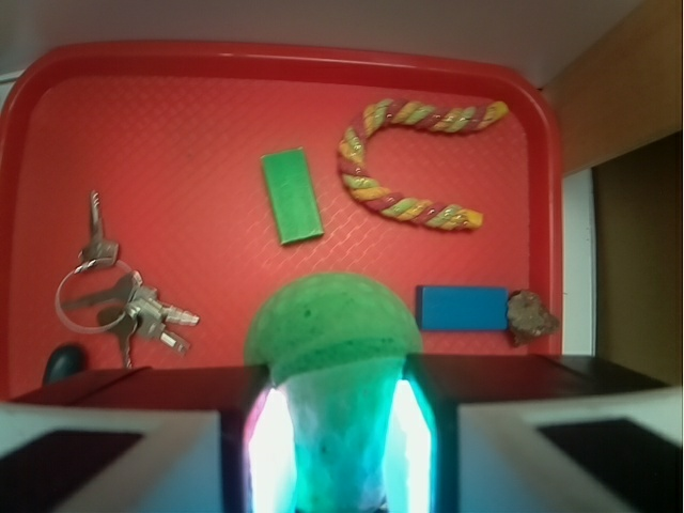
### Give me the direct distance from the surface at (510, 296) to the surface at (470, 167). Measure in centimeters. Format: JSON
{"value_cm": 10.1}

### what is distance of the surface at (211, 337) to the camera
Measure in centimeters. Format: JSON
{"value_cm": 24.6}

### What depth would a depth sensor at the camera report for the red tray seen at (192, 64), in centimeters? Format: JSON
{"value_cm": 25.0}

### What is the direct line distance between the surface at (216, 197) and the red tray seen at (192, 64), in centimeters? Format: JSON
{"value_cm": 10.0}

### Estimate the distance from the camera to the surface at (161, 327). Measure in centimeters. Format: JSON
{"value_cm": 24.1}

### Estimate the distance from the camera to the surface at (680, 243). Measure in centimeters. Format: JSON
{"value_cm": 19.5}

